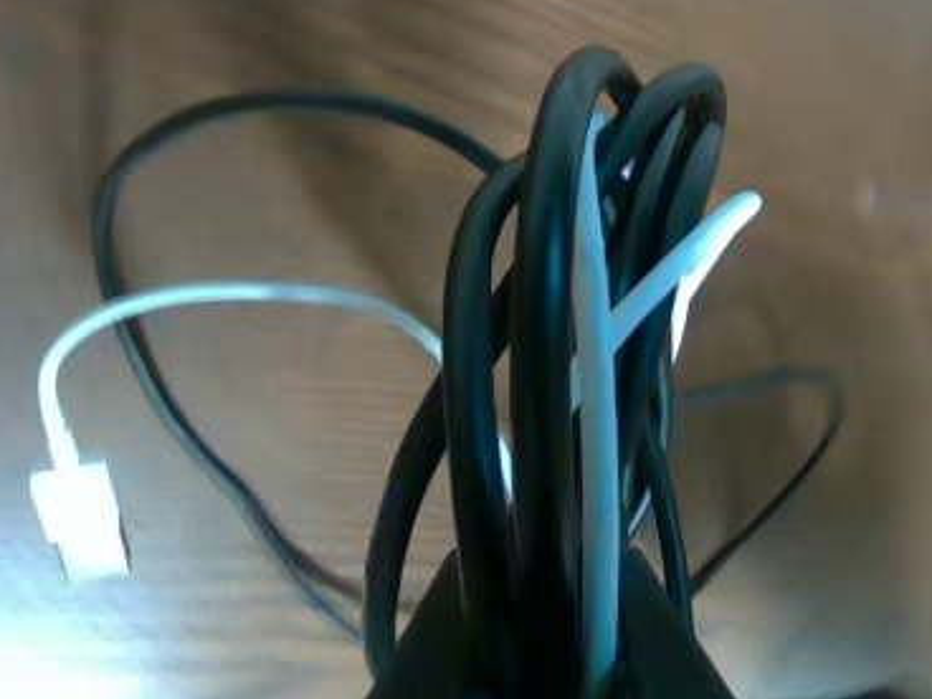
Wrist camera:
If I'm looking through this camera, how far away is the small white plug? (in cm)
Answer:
24.4 centimetres.
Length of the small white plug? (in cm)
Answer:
3.5 centimetres.
